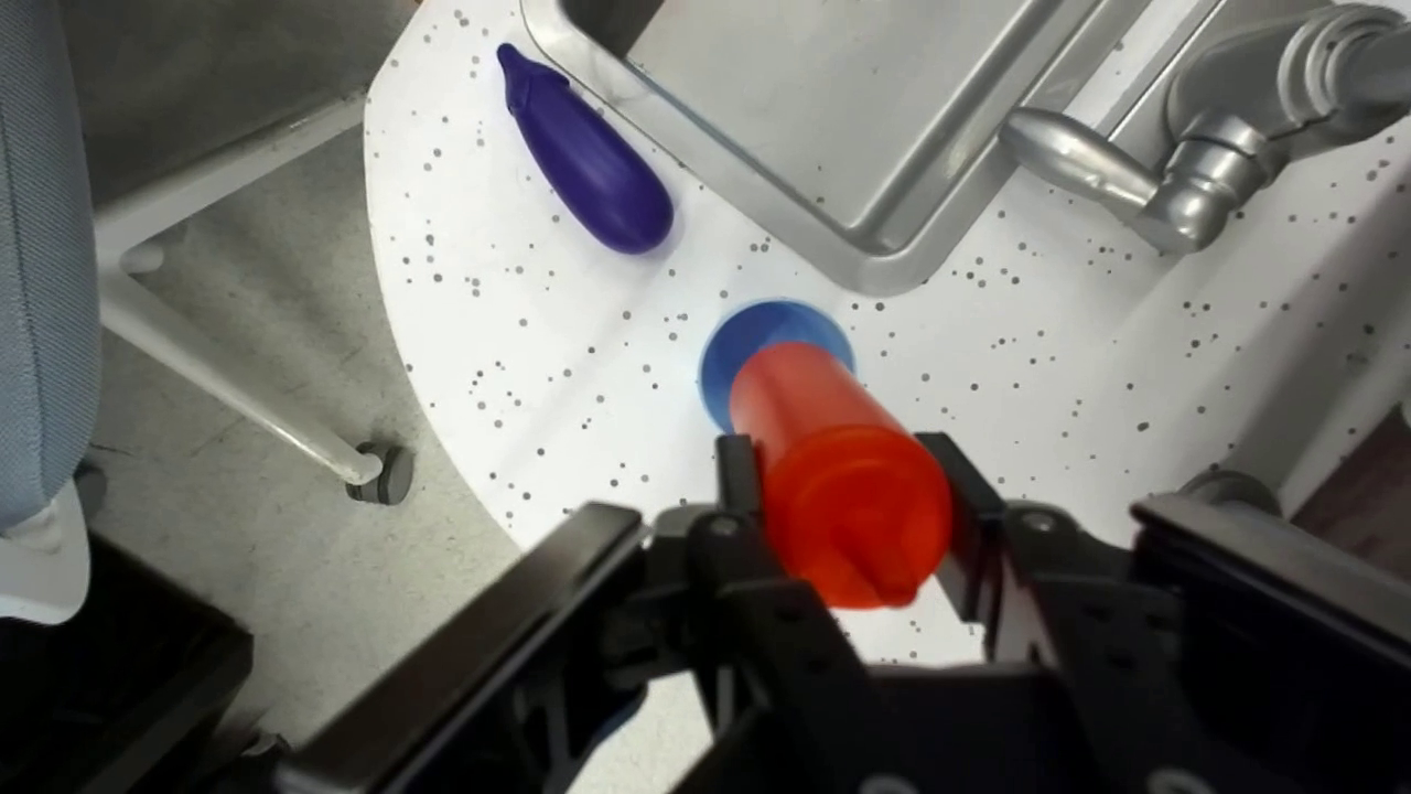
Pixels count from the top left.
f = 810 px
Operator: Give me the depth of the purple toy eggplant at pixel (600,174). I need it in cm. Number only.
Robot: 27.4
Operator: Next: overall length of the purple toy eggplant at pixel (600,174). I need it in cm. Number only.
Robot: 7.6
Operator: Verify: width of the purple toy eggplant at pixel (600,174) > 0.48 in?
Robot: yes
